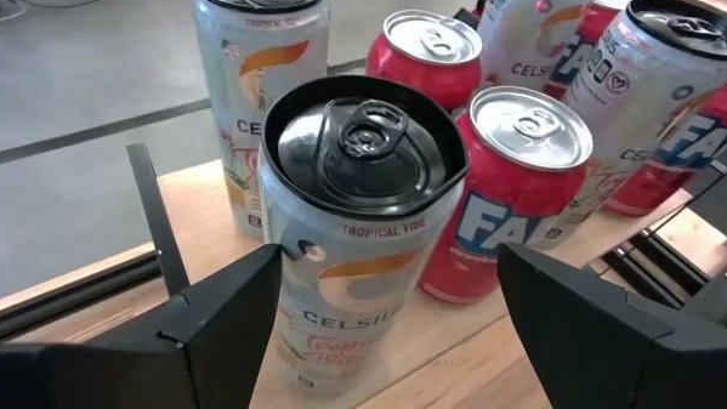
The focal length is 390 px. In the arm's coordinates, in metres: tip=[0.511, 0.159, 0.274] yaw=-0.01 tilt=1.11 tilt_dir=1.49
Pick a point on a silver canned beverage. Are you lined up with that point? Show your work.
Silver canned beverage: at (262, 9)
Where the gripper would land, going straight down: (394, 262)
Gap right in the image ≈ -0.050 m
Gap up in the image ≈ 0.087 m
Image right, in the arm's axes = (cos(yaw), sin(yaw)) = (cos(-0.01), sin(-0.01)) = (1.000, -0.010)
Image up, in the arm's axes = (-sin(yaw), cos(yaw)) = (0.010, 1.000)
Move = gap right × image right + gap up × image up = -0.050 × (1.000, -0.010) + 0.087 × (0.010, 1.000) = (-0.049, 0.087) m
Goal = tip + move = (0.511, 0.159) + (-0.049, 0.087) = (0.462, 0.246) m
Length of the move = √((-0.049)² + 0.087²) = 0.100 m
Lined up (within 0.02 m)? 0.100 ≥ 0.02, so no
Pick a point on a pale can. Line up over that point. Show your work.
Pale can: at (666, 56)
Where the gripper would land, going straight down: (394, 262)
Gap right in the image ≈ 0.123 m
Gap up in the image ≈ 0.100 m
Image right, in the arm's axes = (cos(yaw), sin(yaw)) = (cos(-0.01), sin(-0.01)) = (1.000, -0.010)
Image up, in the arm's axes = (-sin(yaw), cos(yaw)) = (0.010, 1.000)
Move = gap right × image right + gap up × image up = 0.123 × (1.000, -0.010) + 0.100 × (0.010, 1.000) = (0.124, 0.099) m
Goal = tip + move = (0.511, 0.159) + (0.124, 0.099) = (0.635, 0.258) m
Length of the move = √(0.124² + 0.099²) = 0.159 m
Lined up already (within 0.02 m)? 0.159 ≥ 0.02, so no
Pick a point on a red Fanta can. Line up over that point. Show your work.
Red Fanta can: at (708, 134)
Where the gripper would land, going straight down: (394, 262)
Gap right in the image ≈ 0.209 m
Gap up in the image ≈ 0.128 m
Image right, in the arm's axes = (cos(yaw), sin(yaw)) = (cos(-0.01), sin(-0.01)) = (1.000, -0.010)
Image up, in the arm's axes = (-sin(yaw), cos(yaw)) = (0.010, 1.000)
Move = gap right × image right + gap up × image up = 0.209 × (1.000, -0.010) + 0.128 × (0.010, 1.000) = (0.210, 0.126) m
Goal = tip + move = (0.511, 0.159) + (0.210, 0.126) = (0.721, 0.285) m
Length of the move = √(0.210² + 0.126²) = 0.245 m
Lined up already (within 0.02 m)? 0.245 ≥ 0.02, so no
